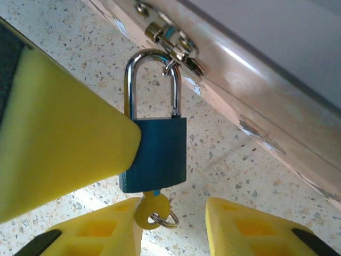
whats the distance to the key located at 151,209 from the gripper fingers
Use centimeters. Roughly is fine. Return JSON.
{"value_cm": 2}
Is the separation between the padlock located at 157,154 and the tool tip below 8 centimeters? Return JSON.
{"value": true}
